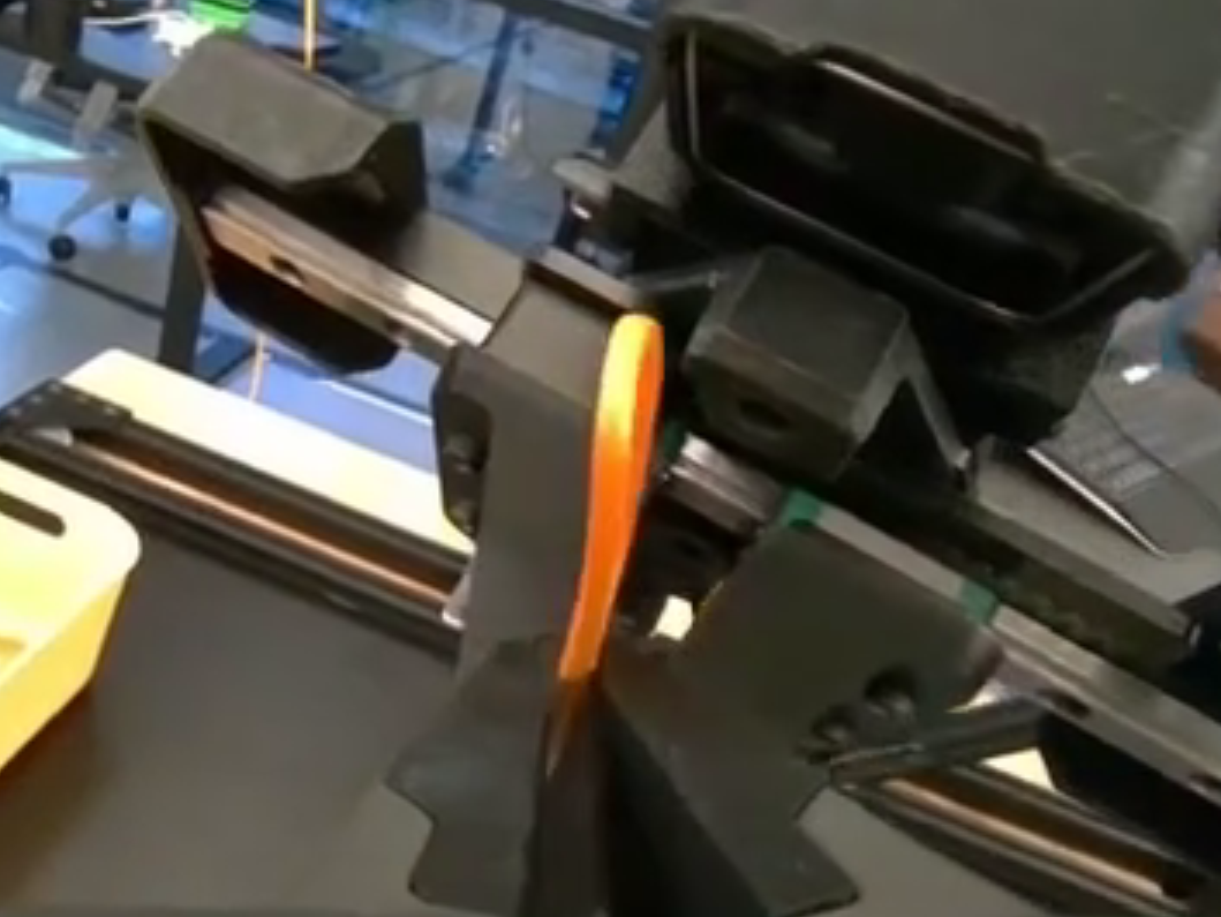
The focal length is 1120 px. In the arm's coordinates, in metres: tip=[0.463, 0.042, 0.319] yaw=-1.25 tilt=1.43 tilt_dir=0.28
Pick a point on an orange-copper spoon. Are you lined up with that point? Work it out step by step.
Orange-copper spoon: pixel (613, 513)
Going straight down, the gripper lands: below the picture
Offset right in the picture ~ -0.003 m
Offset up in the picture ~ -0.001 m
Picture right, in the arm's axes = (cos(yaw), sin(yaw)) = (cos(-1.25), sin(-1.25)) = (0.315, -0.949)
Picture up, in the arm's axes = (-sin(yaw), cos(yaw)) = (0.949, 0.315)
Move = offset right * picture right + offset up * picture up = -0.003 * (0.315, -0.949) + (-0.001) * (0.949, 0.315) = (-0.002, 0.003) m
Goal = tip + move = (0.463, 0.042) + (-0.002, 0.003) = (0.461, 0.045) m
Length of the move = sqrt((-0.002)**2 + 0.003**2) = 0.004 m
Lined up (within 0.02 m)? 0.004 < 0.02, so yes
